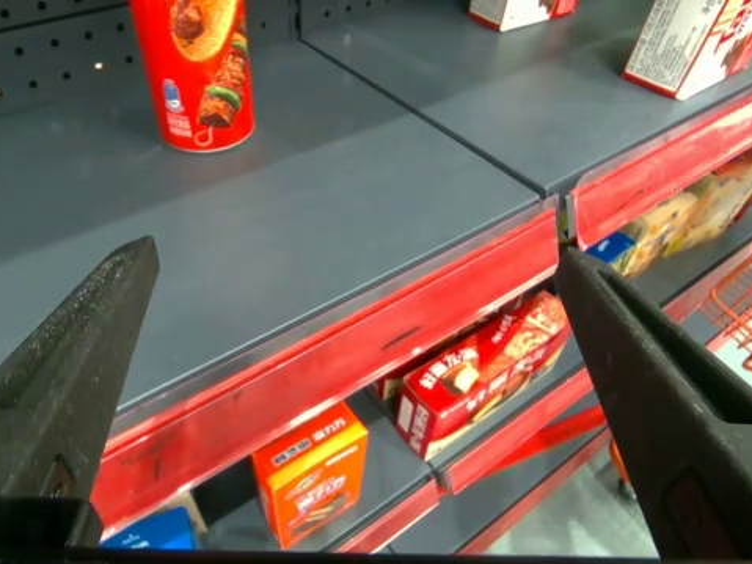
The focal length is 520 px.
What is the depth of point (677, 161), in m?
0.373
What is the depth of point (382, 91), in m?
0.414
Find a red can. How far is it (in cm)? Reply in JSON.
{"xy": [192, 71], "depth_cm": 30.7}
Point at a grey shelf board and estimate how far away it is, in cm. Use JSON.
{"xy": [284, 205], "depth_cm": 31.4}
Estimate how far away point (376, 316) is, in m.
0.267
